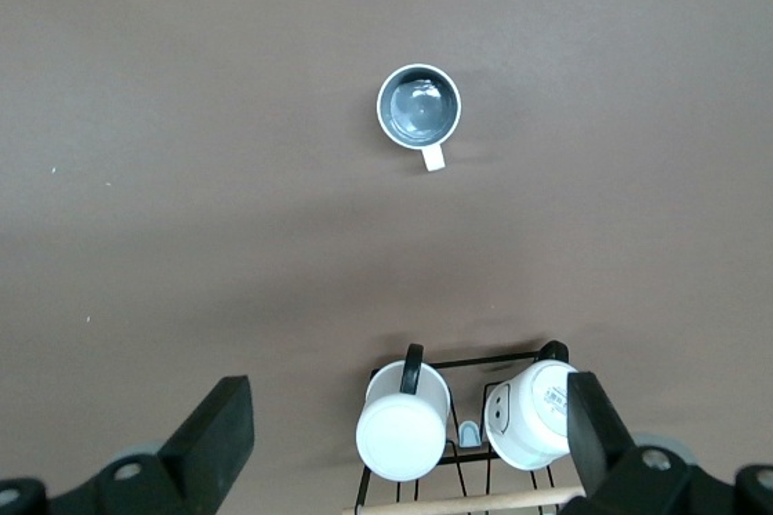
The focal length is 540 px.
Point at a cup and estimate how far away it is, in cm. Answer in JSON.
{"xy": [403, 421], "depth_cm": 50.5}
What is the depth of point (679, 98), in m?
0.614
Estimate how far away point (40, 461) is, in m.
0.678
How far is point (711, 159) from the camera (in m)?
0.623
